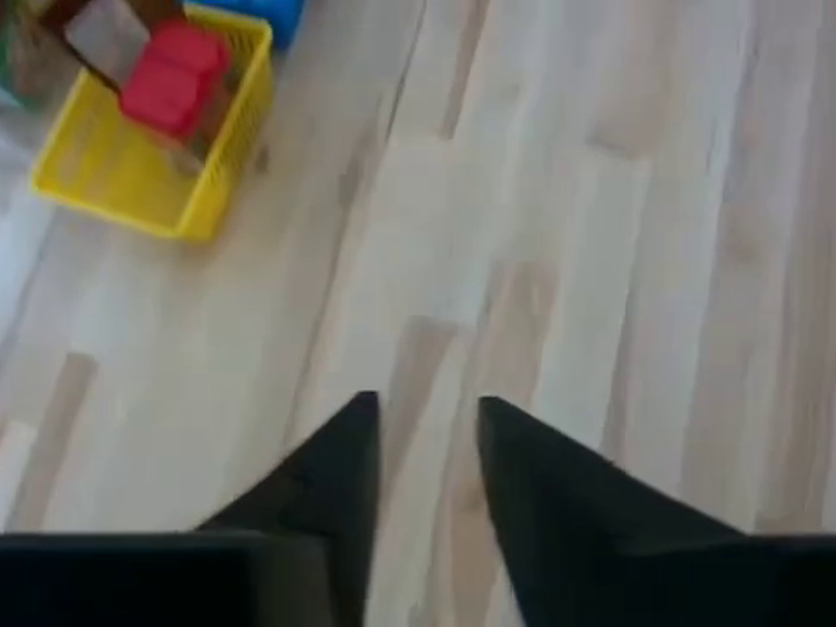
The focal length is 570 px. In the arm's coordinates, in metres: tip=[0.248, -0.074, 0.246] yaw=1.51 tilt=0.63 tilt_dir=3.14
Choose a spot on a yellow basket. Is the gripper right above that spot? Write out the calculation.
Yellow basket: pixel (103, 171)
Spot straight below the gripper: (411, 460)
Gap right in the image ~ -0.210 m
Gap up in the image ~ 0.194 m
Image right, in the arm's axes = (cos(yaw), sin(yaw)) = (cos(1.51), sin(1.51)) = (0.061, 0.998)
Image up, in the arm's axes = (-sin(yaw), cos(yaw)) = (-0.998, 0.061)
Move = gap right * image right + gap up * image up = -0.210 * (0.061, 0.998) + 0.194 * (-0.998, 0.061) = (-0.206, -0.198) m
New position = tip + move = (0.248, -0.074) + (-0.206, -0.198) = (0.042, -0.272) m
Distance to move = sqrt((-0.206)**2 + (-0.198)**2) = 0.286 m
Lined up (within 0.02 m)? 0.286 >= 0.02, so no
